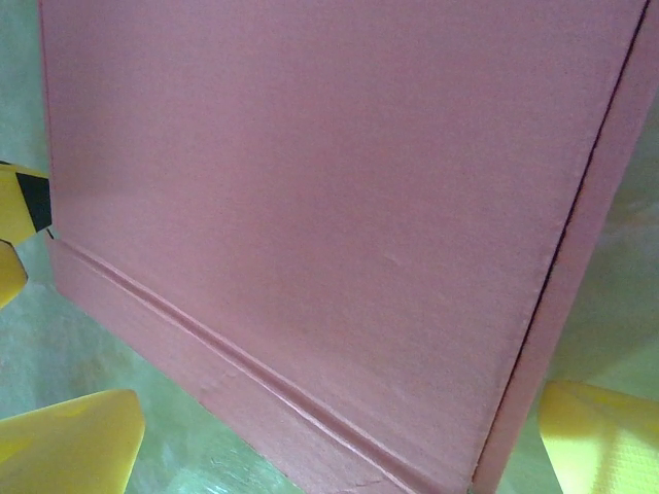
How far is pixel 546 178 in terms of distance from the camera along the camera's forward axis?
6.8 centimetres

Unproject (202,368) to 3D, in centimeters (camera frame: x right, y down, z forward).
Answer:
(-4.2, 4.0, 13.1)

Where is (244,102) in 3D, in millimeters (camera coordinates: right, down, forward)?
(-23, -39, 106)

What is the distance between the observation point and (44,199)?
190mm

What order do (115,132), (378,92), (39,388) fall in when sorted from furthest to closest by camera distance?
(39,388), (115,132), (378,92)

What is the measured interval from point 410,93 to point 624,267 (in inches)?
2.38

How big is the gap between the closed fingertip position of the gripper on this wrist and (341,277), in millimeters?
30

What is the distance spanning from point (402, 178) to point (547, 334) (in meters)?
0.04

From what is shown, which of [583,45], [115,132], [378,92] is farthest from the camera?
[115,132]

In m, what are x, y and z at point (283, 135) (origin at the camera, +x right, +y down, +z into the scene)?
(-0.012, -0.028, 0.101)

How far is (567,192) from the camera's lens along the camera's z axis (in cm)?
6.7

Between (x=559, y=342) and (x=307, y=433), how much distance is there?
0.07m

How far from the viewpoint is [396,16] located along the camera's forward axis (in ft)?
0.26

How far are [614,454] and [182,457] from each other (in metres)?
0.21

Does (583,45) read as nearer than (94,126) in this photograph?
Yes

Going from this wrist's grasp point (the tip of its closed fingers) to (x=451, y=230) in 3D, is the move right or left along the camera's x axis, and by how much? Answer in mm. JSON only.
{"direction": "right", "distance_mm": 22}

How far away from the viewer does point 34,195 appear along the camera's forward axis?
18.7 cm

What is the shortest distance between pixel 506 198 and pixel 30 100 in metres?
0.28

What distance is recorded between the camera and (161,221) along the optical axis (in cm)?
13.5

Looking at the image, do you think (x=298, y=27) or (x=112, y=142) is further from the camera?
(x=112, y=142)

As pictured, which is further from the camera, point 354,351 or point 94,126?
point 94,126

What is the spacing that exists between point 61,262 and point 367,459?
16.0 cm

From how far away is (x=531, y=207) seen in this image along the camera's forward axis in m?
0.07

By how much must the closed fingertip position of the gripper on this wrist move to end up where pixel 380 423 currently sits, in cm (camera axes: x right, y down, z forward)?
(1.0, 0.6, 0.3)

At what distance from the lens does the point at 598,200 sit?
67 millimetres

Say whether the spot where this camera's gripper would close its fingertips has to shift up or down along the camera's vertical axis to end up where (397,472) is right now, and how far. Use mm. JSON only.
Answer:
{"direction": "down", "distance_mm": 18}

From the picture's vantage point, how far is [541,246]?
71mm
